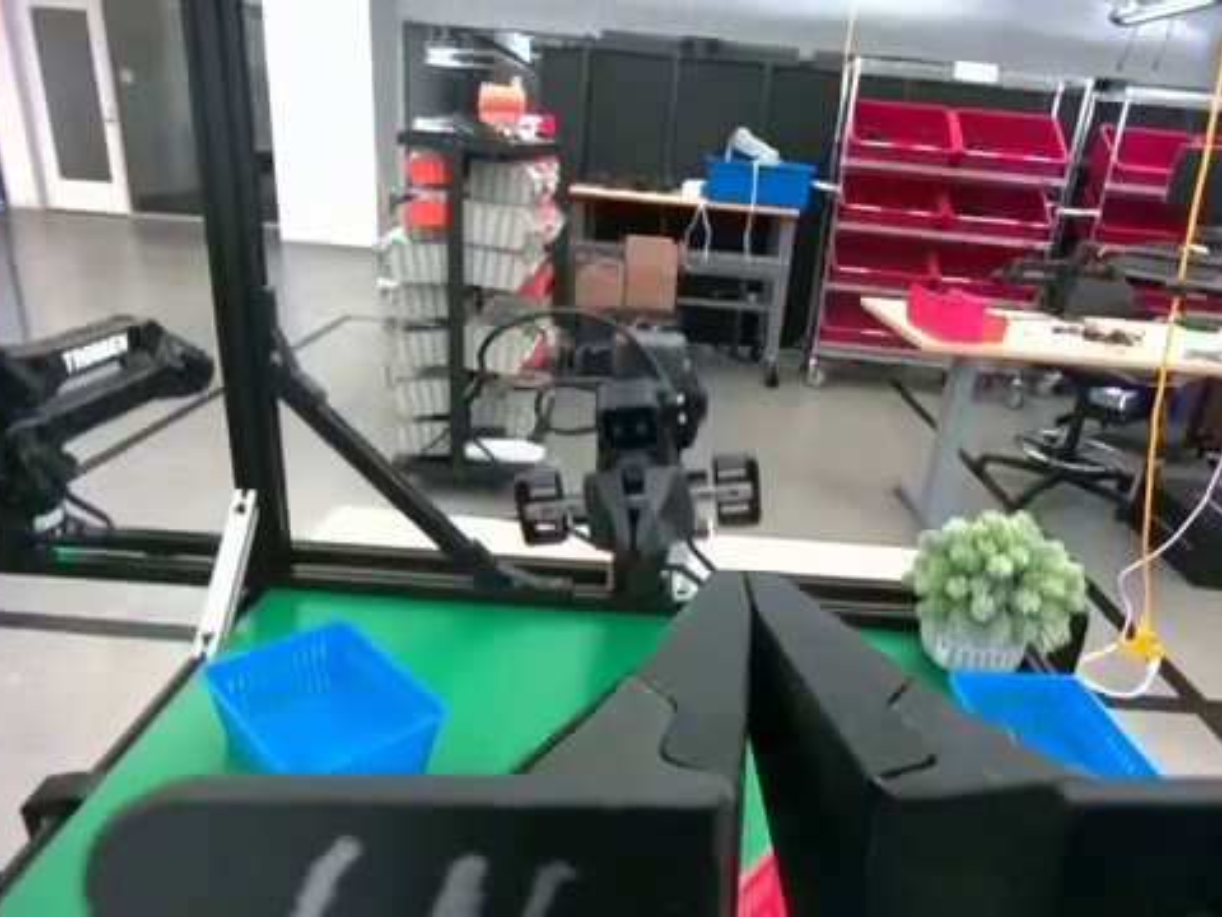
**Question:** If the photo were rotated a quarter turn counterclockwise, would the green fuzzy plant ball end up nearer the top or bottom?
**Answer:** top

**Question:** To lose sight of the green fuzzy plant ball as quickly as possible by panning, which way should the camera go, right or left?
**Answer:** left

